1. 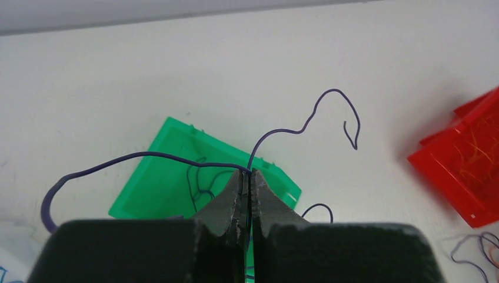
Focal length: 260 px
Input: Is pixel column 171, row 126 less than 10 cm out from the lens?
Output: No.
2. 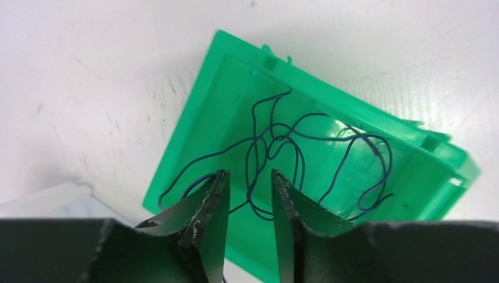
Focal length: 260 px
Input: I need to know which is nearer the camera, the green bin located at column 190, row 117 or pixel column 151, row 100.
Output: The green bin located at column 190, row 117.
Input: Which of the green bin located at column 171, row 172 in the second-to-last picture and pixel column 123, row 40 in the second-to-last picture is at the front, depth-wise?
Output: The green bin located at column 171, row 172 in the second-to-last picture.
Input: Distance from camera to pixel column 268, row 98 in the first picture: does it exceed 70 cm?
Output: No.
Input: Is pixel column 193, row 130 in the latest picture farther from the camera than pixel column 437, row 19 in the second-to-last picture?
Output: No.
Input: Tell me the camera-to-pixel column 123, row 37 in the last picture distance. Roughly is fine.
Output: 24 cm.
